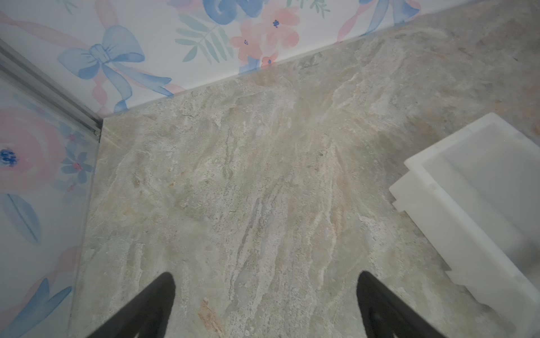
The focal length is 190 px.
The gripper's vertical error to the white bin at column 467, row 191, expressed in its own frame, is 5.0 centimeters down.
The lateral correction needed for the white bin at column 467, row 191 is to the right.
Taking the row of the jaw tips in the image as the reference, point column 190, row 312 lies below it.
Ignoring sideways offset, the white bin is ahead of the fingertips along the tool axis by 14.9 centimeters.
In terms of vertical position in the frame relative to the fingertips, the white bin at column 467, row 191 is further up.
